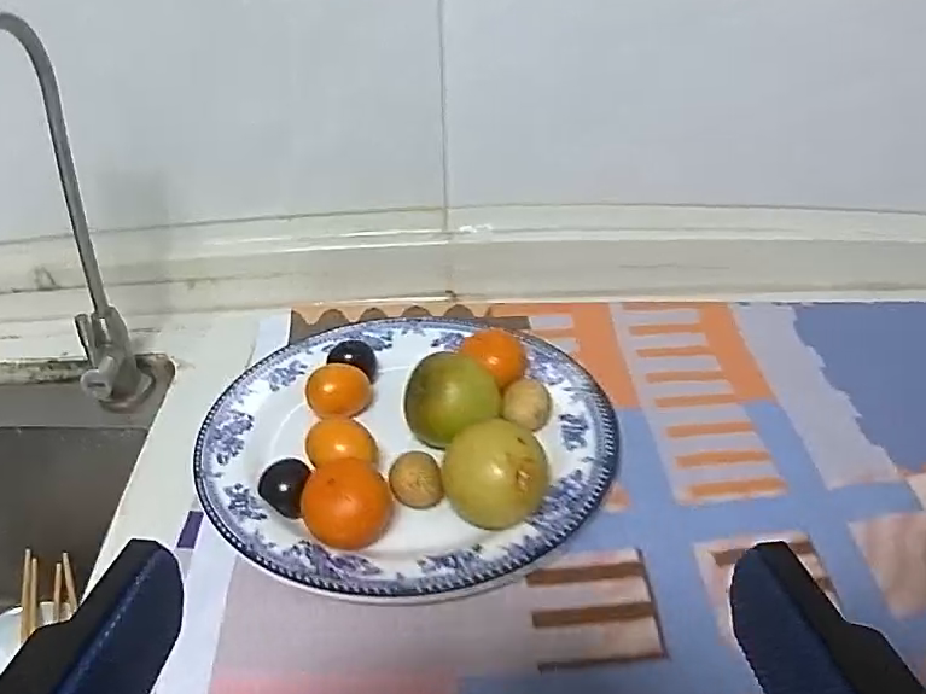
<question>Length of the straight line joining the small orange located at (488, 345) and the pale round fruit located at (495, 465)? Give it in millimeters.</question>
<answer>Approximately 108 mm</answer>
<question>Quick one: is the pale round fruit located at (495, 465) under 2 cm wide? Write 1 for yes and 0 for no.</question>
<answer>0</answer>
